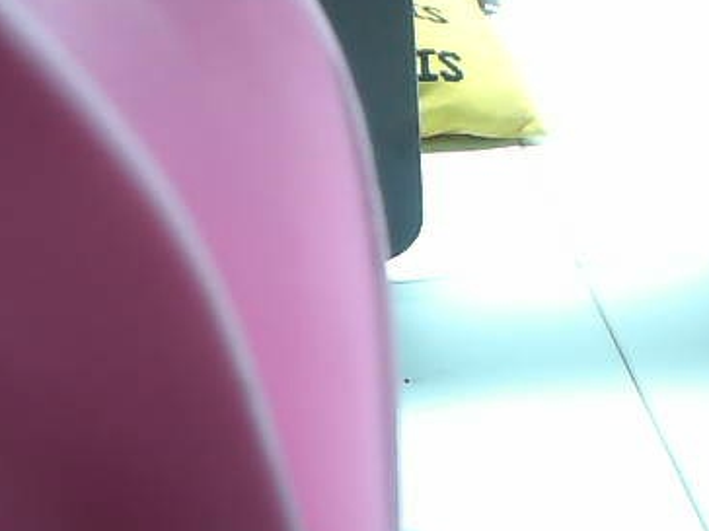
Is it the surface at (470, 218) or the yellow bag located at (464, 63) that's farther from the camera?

the yellow bag located at (464, 63)

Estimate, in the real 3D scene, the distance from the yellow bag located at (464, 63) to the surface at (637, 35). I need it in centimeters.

27.7 cm

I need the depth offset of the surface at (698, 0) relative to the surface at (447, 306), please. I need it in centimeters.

44.5 cm farther.

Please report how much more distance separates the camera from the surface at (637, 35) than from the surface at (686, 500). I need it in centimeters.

Around 51.3 cm deeper.

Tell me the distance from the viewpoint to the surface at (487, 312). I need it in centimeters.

About 54.8 cm from the camera.

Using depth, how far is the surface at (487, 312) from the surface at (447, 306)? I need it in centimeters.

approx 2.6 cm

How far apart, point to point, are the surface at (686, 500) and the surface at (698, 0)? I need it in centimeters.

The distance is about 75.6 cm.

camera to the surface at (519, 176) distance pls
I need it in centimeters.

69.6 cm.

